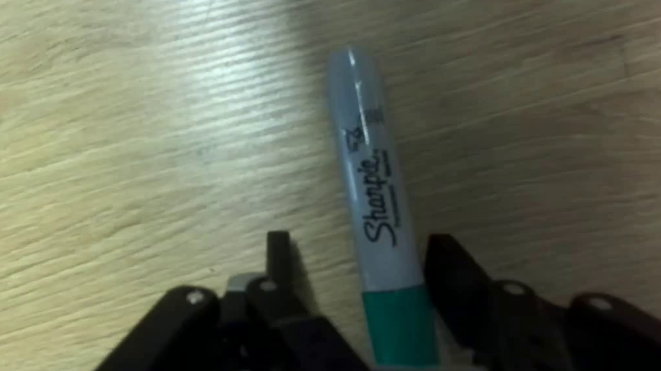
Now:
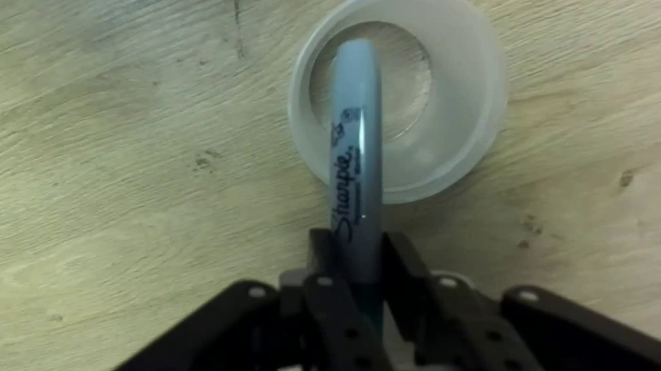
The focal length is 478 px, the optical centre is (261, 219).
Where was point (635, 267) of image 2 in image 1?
out of view
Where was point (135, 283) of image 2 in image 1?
out of view
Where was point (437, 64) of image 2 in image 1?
out of view
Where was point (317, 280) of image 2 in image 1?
on the gripper
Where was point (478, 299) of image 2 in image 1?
on the gripper
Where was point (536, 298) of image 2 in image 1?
on the gripper
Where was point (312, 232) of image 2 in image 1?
on the gripper
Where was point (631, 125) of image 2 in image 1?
out of view
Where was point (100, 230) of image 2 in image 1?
out of view
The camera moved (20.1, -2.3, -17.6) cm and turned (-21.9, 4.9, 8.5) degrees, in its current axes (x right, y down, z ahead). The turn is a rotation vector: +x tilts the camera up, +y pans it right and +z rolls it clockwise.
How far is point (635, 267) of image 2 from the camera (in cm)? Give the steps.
Match in image 1: out of view, so can't triangulate
Depth: about 37.3 cm
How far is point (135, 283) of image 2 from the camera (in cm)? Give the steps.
Match in image 1: out of view, so can't triangulate
Depth: about 38.3 cm
